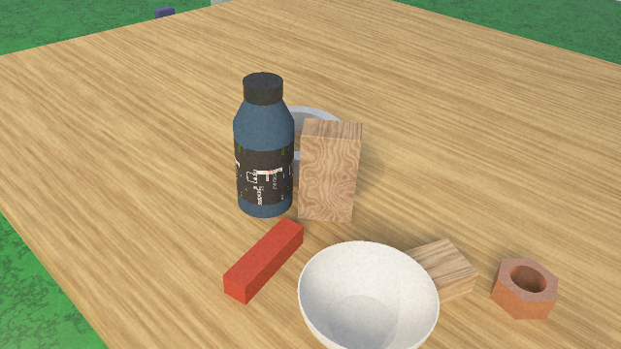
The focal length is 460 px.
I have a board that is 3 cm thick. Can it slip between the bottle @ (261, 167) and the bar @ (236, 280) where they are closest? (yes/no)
No.
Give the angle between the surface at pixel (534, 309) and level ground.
90 degrees.
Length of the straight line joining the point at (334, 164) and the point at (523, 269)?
16 cm.
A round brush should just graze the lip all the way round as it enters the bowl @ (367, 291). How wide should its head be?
9 cm.
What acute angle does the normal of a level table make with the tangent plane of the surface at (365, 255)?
22 degrees.
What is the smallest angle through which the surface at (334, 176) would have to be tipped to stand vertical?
0 degrees.
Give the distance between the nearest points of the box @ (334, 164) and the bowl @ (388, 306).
5 cm.
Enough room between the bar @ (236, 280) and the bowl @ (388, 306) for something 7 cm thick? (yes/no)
No.
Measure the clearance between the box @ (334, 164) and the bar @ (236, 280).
2 cm.
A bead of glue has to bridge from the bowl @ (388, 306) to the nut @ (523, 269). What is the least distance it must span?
6 cm.
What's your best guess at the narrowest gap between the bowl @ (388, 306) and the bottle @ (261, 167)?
8 cm.
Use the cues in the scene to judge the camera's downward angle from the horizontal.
37 degrees.
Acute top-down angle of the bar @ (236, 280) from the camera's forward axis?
30 degrees.
